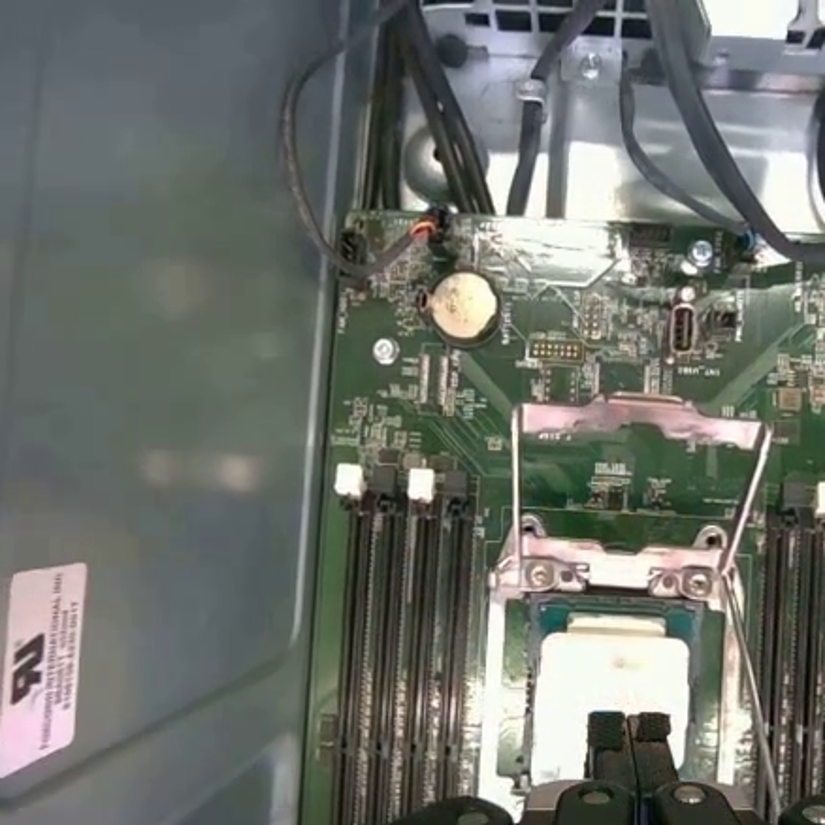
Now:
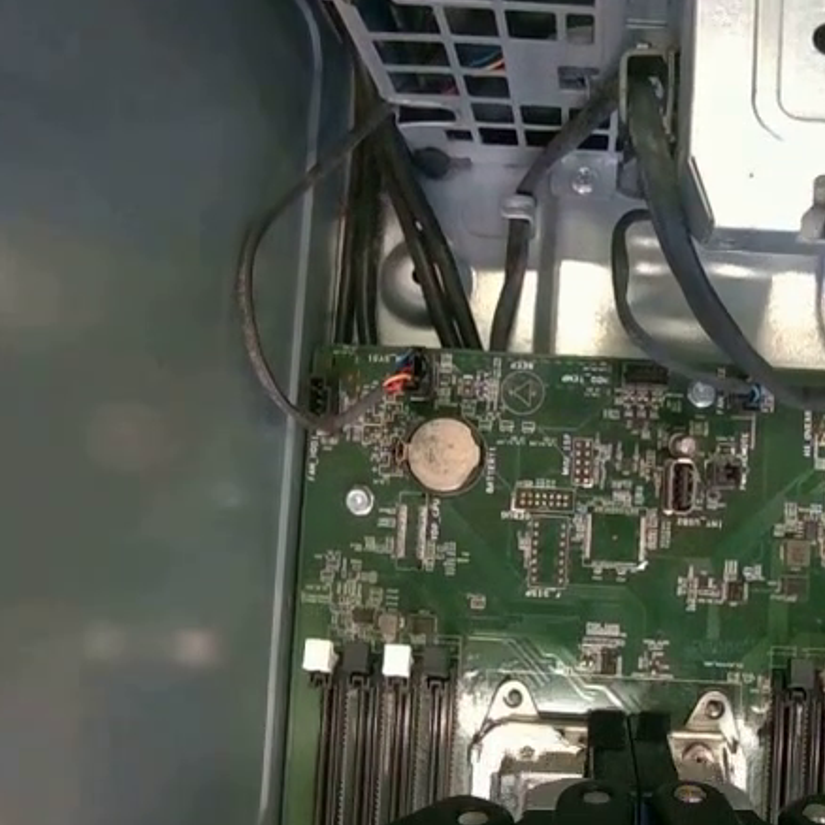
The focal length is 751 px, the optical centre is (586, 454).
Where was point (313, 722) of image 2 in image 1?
[342, 545]
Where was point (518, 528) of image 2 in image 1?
[532, 376]
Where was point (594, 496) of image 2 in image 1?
[601, 346]
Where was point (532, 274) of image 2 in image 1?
[543, 155]
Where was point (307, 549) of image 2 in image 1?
[337, 396]
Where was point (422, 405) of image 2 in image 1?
[444, 265]
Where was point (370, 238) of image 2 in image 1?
[394, 120]
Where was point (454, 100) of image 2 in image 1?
out of view
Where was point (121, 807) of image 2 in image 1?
[184, 554]
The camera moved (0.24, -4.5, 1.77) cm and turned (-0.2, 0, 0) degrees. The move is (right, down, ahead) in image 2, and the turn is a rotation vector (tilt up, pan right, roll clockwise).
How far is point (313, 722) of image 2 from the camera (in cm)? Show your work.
Match in image 1: (342, 545)
Lens distortion: small
With the camera's turn undone = (342, 545) rotated by (0.2, 0, 0) degrees = (342, 542)
Shift in y = 542 - 722 = -180 px
Pixels from centre = 542 - 454 = 88 px
Depth = (focal length * move down - pixels from centre * move ahead) / shift = (751 * (-4.5) - 88 * 1.77) / (-180) = (-3379.5 - 155.76) / (-180) = -3535.26 / (-180) = 19.6 cm
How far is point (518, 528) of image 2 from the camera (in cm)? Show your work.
Match in image 1: (532, 376)
Lens distortion: small
With the camera's turn undone = (532, 376) rotated by (0.2, 0, 0) degrees = (532, 373)
Shift in y = 373 - 528 = -155 px
Pixels from centre = 373 - 454 = -81 px
Depth = (focal length * move down - pixels from centre * move ahead) / shift = (751 * (-4.5) - (-81) * 1.77) / (-155) = (-3379.5 - (-143.37)) / (-155) = -3236.13 / (-155) = 20.9 cm
